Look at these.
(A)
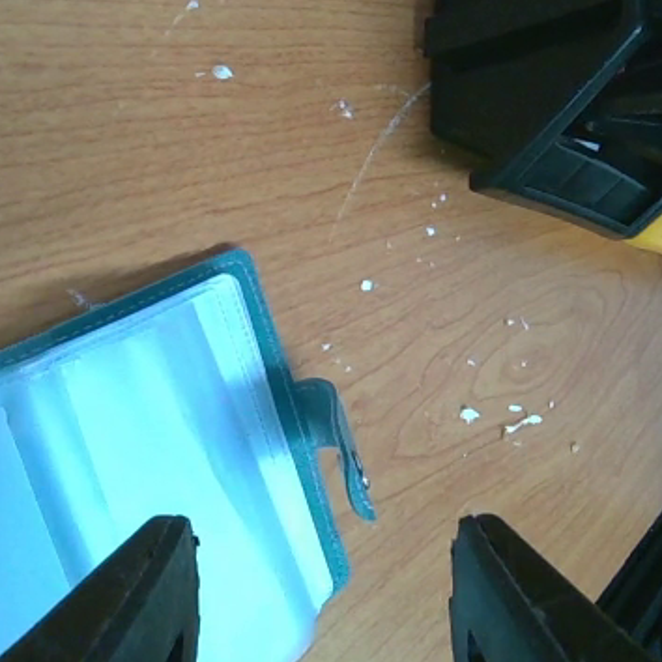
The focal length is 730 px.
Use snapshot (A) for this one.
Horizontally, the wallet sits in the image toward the left.
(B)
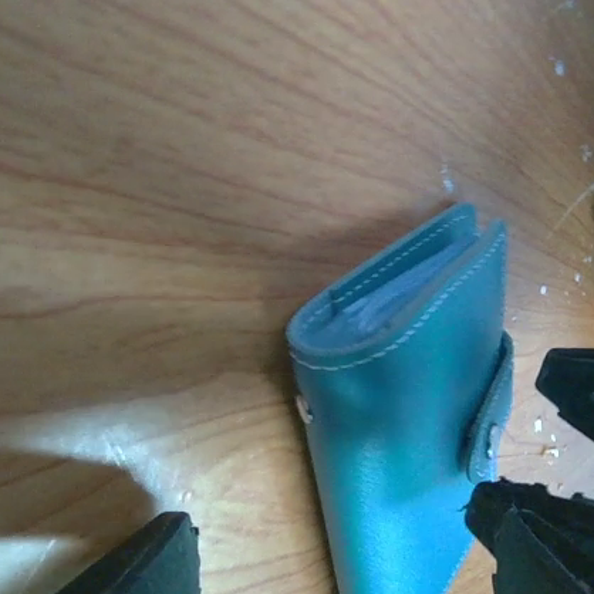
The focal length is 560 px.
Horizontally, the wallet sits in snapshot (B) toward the right.
